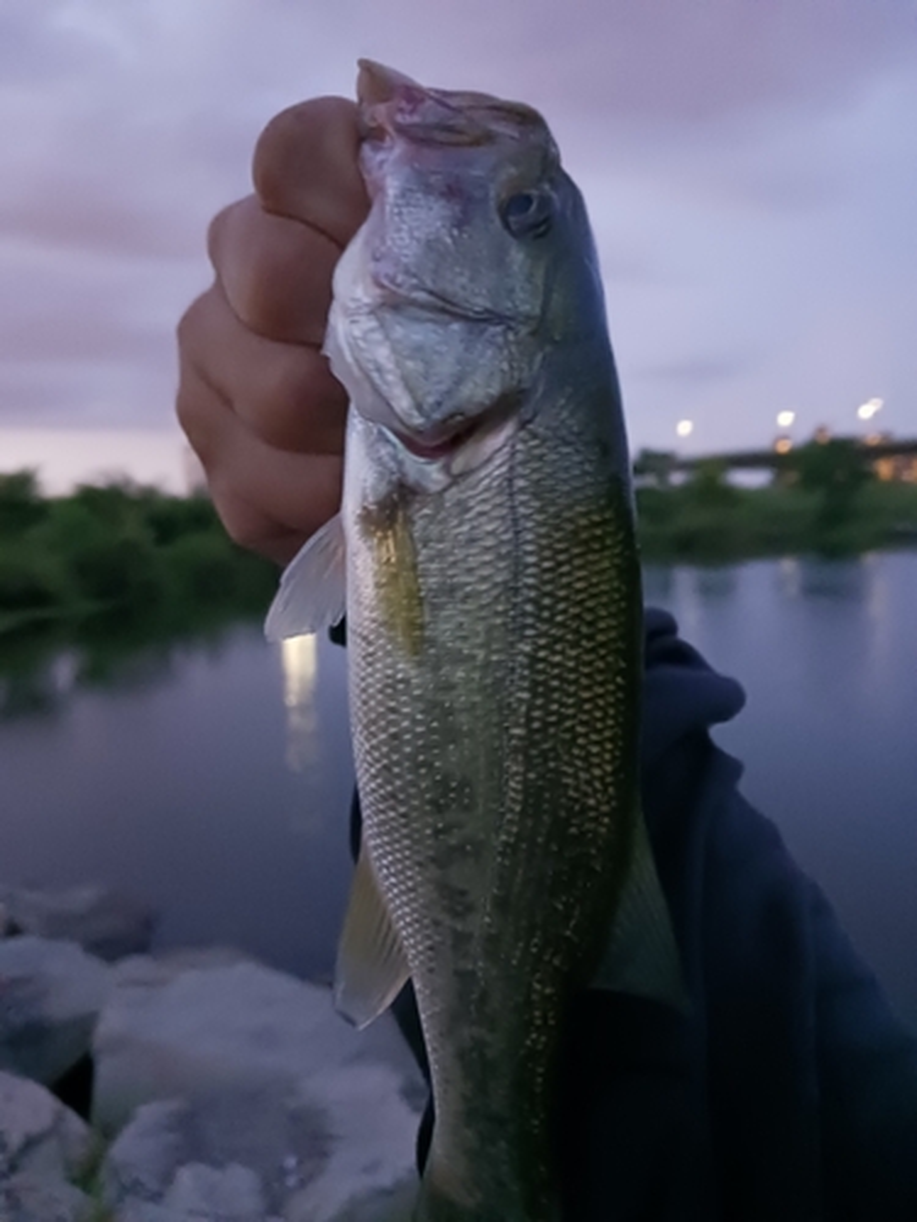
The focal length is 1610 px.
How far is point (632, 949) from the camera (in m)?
0.865
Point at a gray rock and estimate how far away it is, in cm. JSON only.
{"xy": [226, 1037], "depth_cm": 251.6}
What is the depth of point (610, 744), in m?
0.858
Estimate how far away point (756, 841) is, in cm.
106.5
